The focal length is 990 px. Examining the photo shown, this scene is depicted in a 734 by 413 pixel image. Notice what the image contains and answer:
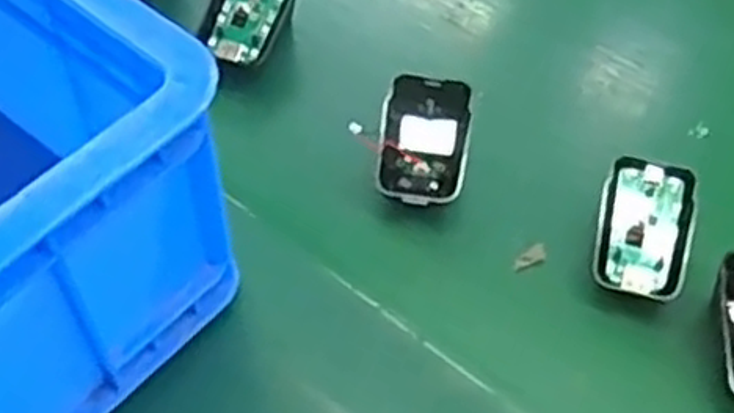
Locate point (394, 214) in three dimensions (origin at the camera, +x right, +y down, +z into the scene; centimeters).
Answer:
(1.4, 0.4, 50.3)

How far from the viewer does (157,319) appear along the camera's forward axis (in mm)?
430

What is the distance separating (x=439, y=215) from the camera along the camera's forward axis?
1.657 ft

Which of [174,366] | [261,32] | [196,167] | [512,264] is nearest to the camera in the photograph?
[196,167]

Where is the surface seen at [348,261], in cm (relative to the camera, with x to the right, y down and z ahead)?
(-0.9, 2.6, 47.7)

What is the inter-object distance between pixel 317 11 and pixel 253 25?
5.9cm

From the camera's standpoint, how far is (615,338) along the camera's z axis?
466 millimetres

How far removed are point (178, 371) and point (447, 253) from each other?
143 millimetres

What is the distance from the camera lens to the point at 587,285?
18.99 inches

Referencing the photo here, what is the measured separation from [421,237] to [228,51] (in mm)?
155

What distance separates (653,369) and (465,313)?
9.2 centimetres

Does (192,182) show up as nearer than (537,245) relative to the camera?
Yes

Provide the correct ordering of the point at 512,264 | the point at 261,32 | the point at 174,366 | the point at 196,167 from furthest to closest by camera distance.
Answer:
the point at 261,32, the point at 512,264, the point at 174,366, the point at 196,167

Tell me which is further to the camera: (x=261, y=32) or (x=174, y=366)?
(x=261, y=32)

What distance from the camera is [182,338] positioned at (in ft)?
1.447

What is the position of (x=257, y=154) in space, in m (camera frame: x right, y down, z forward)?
(-0.056, -0.027, 0.512)

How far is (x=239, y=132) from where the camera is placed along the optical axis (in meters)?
0.520

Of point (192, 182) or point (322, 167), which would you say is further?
point (322, 167)

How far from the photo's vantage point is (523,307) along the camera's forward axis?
474 mm

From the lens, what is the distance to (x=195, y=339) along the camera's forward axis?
1.439 feet

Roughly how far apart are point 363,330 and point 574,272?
0.115 m

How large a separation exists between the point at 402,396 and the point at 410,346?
2.7cm

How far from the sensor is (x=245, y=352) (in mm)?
430
